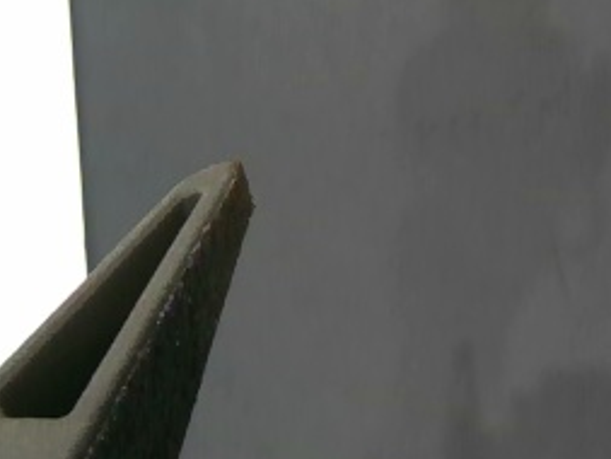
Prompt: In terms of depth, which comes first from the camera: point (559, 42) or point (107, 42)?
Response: Point (559, 42).

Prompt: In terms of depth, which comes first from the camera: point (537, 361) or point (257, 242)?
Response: Point (537, 361).

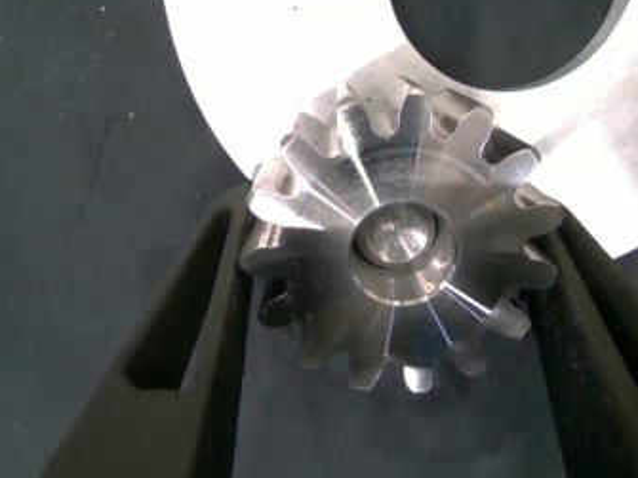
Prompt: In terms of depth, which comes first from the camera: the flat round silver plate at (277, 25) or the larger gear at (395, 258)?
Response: The larger gear.

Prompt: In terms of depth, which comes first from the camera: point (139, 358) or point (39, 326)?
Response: Point (139, 358).

